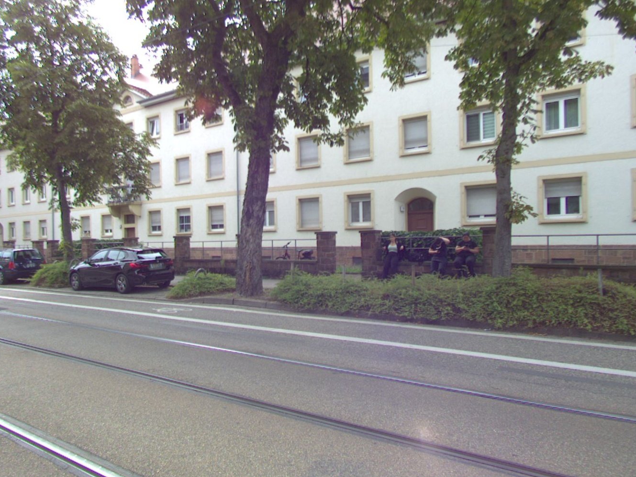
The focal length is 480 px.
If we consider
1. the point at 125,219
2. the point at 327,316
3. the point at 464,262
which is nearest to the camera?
the point at 327,316

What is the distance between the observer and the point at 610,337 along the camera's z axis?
7.56 meters

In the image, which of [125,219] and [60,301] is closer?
[60,301]

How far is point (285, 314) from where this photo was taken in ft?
32.6

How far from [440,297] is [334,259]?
718 cm

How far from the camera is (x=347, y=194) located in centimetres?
2236

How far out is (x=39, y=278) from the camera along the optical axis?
1731 cm

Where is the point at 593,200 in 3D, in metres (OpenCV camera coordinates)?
(9.37, -1.26, 17.36)

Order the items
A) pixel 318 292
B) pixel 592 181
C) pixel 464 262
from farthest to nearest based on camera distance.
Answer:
pixel 592 181
pixel 464 262
pixel 318 292

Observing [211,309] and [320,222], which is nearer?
[211,309]

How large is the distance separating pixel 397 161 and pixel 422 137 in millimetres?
1402

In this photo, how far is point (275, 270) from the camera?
16987 millimetres

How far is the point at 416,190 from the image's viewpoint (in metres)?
20.9

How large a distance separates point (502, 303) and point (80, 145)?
14.4 m

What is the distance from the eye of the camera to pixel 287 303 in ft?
35.0

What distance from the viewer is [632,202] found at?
1679 cm

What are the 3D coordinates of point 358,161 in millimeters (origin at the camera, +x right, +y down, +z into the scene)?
(1783, -3390, 22024)

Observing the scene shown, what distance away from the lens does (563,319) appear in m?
7.96

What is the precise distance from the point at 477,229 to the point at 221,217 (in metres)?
15.3

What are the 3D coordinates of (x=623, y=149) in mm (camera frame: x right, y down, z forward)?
(10069, -2893, 16934)

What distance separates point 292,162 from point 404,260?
11.0 m

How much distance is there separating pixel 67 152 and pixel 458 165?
1483cm

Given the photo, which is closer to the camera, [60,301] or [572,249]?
[60,301]
